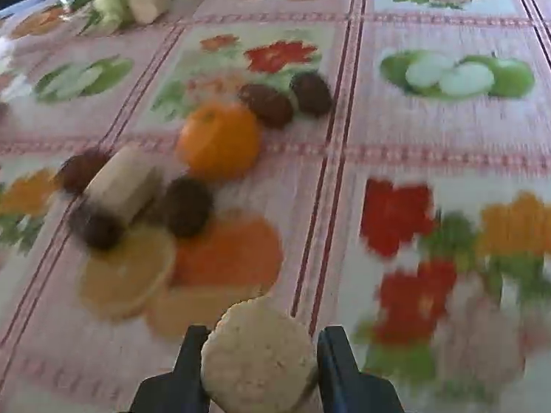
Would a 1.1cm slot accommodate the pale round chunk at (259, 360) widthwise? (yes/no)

no

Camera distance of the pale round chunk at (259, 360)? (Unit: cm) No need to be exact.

10cm

